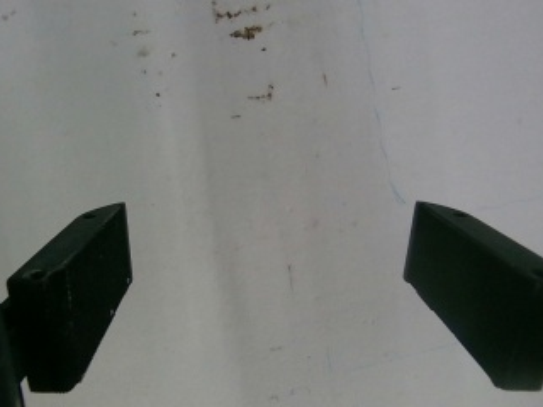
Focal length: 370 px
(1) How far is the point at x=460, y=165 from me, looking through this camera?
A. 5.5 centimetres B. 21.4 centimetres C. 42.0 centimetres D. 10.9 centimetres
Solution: B
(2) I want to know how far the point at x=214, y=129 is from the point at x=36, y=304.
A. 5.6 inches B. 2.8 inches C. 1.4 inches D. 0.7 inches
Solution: A
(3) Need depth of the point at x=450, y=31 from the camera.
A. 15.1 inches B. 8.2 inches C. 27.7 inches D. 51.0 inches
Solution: B
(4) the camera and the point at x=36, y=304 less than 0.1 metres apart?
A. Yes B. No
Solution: A
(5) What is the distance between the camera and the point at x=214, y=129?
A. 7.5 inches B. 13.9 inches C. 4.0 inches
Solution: A
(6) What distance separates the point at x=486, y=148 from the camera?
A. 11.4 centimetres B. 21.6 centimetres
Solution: B
